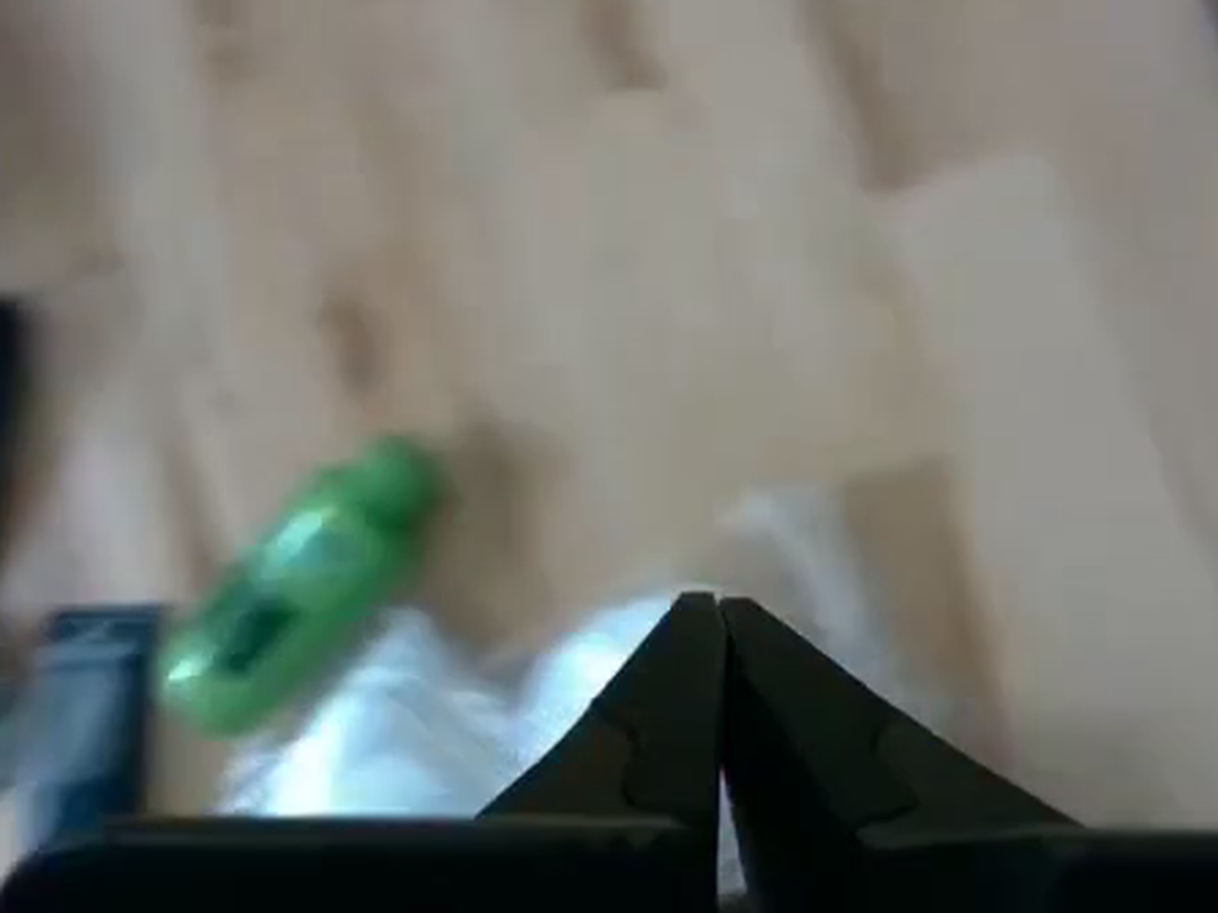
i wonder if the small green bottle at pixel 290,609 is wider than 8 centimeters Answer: no
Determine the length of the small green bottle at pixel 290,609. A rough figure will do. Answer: 10 centimeters
